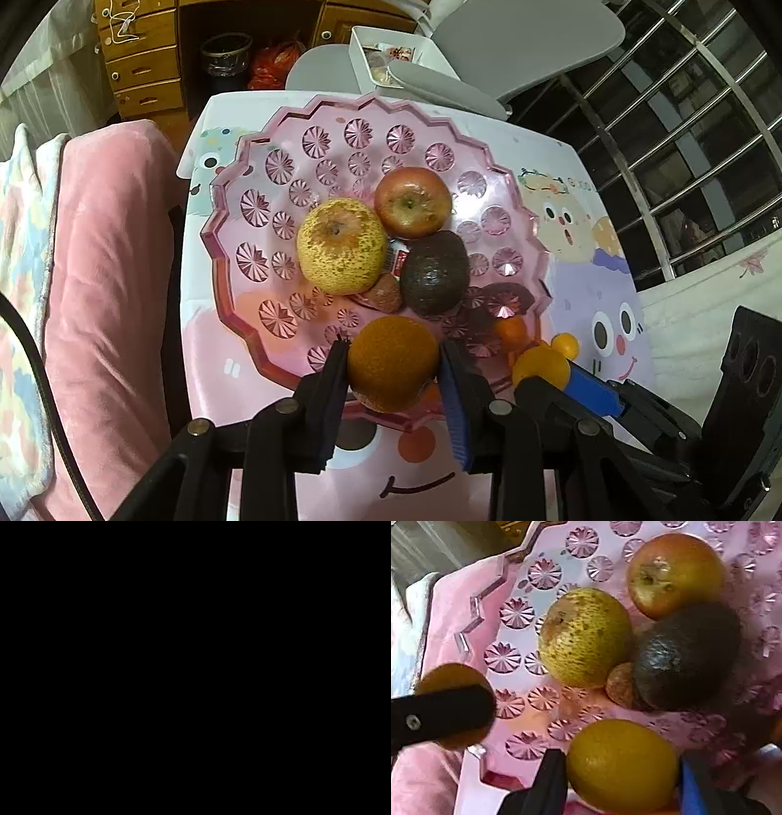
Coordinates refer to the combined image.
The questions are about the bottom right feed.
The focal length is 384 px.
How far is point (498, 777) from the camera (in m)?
0.20
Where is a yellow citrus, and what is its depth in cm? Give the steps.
Pixel: (621, 766)
Edges: (568, 768), (679, 768)
Size in pixels = 679 - 568 = 111 px
True size ≈ 3.4 cm
Depth = focal length * true size / size in pixels = 384 * 3.4 / 111 = 11.8 cm
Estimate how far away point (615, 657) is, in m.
0.26
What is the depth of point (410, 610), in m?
0.74
